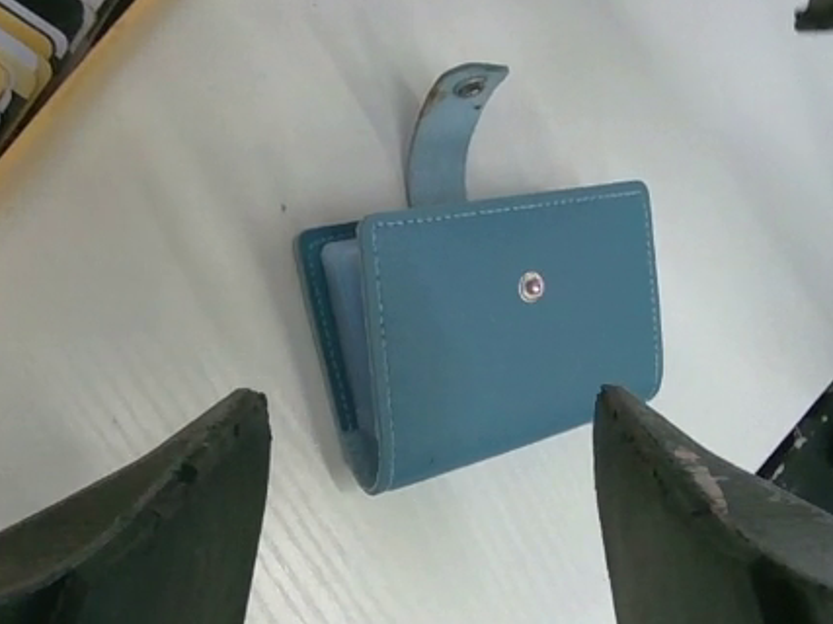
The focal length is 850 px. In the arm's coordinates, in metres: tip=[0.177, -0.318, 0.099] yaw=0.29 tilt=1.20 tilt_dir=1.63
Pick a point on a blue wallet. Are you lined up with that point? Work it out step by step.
Blue wallet: at (480, 301)
Where the gripper would land if lowered vertically: (262, 449)
Gap right in the picture ≈ 0.055 m
Gap up in the picture ≈ 0.043 m
Picture right, in the arm's axes = (cos(yaw), sin(yaw)) = (cos(0.29), sin(0.29)) = (0.958, 0.286)
Picture up, in the arm's axes = (-sin(yaw), cos(yaw)) = (-0.286, 0.958)
Move = gap right × picture right + gap up × picture up = 0.055 × (0.958, 0.286) + 0.043 × (-0.286, 0.958) = (0.040, 0.057) m
New position = tip + move = (0.177, -0.318) + (0.040, 0.057) = (0.217, -0.261) m
Distance to move = √(0.040² + 0.057²) = 0.070 m
Lined up (within 0.02 m)? 0.070 ≥ 0.02, so no
